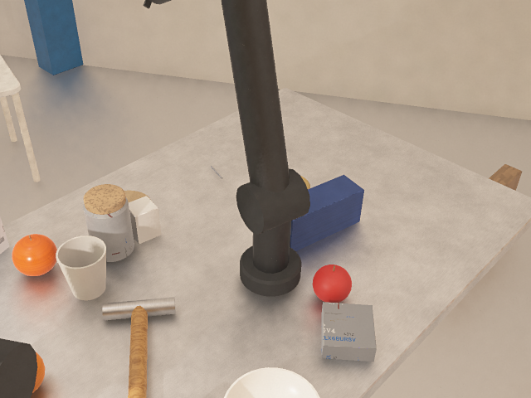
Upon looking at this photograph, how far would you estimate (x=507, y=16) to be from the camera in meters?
2.92

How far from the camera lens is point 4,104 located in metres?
2.81

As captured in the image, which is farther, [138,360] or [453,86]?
[453,86]

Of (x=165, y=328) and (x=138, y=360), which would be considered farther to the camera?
(x=165, y=328)

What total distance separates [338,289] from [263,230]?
159 mm

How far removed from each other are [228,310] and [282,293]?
0.304 feet

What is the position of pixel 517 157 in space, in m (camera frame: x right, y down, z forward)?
(1.203, -0.200, 2.926)

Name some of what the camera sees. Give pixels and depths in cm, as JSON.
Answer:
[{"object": "block", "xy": [328, 211], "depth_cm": 108.4}, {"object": "box", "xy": [348, 332], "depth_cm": 90.9}]

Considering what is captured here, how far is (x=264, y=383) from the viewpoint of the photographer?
2.786ft

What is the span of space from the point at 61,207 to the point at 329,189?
0.51 metres

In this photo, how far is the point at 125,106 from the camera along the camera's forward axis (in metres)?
3.23

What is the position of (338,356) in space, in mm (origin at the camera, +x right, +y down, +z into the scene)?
(108, 231, 901)

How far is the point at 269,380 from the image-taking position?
2.789ft

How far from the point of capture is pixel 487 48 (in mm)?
3033

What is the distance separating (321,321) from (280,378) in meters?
0.14

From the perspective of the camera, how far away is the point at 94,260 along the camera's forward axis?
100.9cm

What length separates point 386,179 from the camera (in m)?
1.27

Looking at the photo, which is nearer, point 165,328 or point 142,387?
point 142,387
